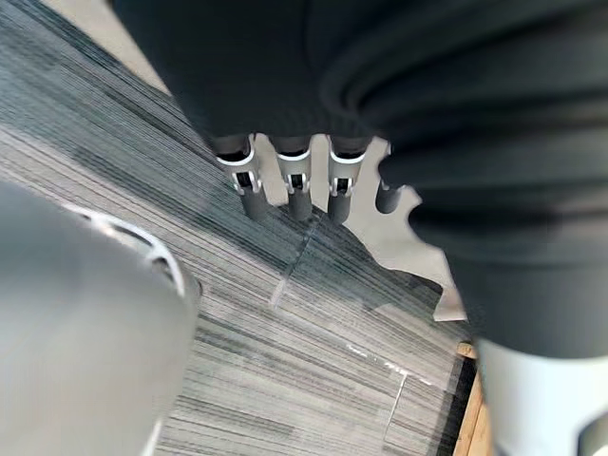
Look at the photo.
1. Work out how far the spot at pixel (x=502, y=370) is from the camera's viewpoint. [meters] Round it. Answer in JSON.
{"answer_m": 0.07}
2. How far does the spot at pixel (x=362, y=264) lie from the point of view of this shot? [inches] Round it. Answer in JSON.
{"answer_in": 27}
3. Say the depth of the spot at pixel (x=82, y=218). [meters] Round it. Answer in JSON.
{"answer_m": 0.14}
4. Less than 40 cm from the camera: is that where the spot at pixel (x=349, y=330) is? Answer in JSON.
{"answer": false}
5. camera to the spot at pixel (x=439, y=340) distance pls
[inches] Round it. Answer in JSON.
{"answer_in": 32}
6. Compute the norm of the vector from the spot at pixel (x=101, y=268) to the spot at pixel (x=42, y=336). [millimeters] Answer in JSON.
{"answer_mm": 35}
